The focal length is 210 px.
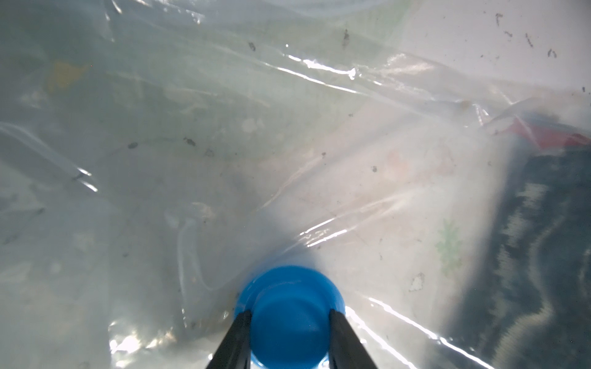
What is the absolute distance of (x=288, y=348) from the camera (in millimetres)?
81

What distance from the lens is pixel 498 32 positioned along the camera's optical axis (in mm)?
121

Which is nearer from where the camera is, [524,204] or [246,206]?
[246,206]

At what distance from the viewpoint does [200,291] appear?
0.093m

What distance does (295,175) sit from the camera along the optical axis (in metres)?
0.099

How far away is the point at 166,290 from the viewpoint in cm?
8.9

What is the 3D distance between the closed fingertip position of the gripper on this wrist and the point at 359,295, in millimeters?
42

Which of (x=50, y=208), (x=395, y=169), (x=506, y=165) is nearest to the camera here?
(x=50, y=208)

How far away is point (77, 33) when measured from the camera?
0.074 m

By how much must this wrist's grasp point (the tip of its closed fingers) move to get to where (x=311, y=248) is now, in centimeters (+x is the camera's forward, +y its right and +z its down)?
(0.9, 1.0, -2.2)

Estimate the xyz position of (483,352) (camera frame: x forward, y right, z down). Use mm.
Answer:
(144, 134, 107)

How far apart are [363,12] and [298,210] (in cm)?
9.5

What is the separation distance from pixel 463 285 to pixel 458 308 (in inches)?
0.59

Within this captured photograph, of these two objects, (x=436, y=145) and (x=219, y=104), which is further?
(x=436, y=145)

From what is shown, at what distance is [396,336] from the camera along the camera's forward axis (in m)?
0.124

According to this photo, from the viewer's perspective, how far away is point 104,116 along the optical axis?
78 mm

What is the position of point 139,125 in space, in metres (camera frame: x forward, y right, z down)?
(0.081, -0.060, -0.024)

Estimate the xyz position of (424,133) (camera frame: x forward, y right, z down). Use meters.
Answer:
(0.114, 0.073, -0.029)

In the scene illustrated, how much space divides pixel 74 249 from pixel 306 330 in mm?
95

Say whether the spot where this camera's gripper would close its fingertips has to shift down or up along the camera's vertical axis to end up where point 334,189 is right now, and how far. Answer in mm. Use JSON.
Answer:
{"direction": "up", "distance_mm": 50}

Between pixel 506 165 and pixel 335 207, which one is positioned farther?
pixel 506 165

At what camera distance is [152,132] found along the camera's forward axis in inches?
3.25

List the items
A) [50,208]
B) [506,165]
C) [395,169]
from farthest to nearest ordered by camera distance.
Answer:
[506,165] → [395,169] → [50,208]

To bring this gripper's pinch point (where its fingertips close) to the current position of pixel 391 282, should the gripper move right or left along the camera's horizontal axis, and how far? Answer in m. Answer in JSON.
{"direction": "right", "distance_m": 0.057}

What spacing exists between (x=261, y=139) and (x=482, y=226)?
5.86 inches

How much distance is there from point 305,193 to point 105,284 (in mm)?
90

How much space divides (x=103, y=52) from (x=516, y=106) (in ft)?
0.713
